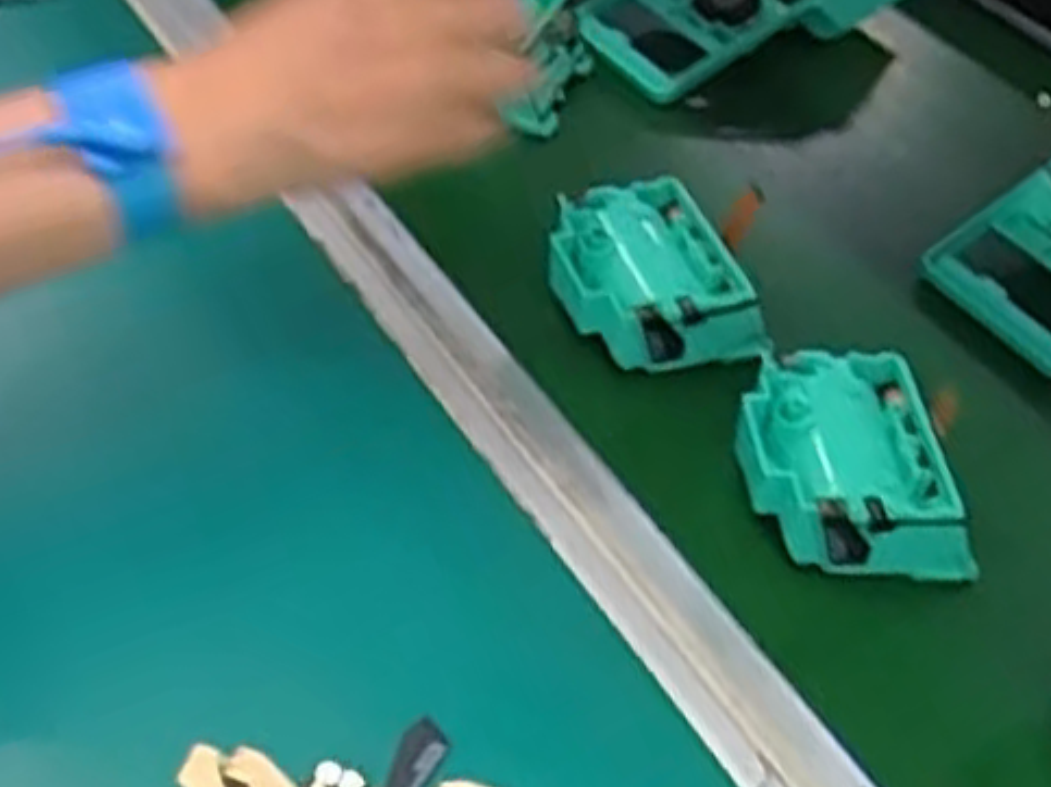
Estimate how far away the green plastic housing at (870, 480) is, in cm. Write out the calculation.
Edges: (738, 465), (949, 465)
Actual size: about 7.5 cm
Size in the image = 949 - 738 = 211 px
Focal length: about 1390 px
Distance = focal length * actual size / size in the image = 1390 * 7.5 / 211 = 49.4 cm
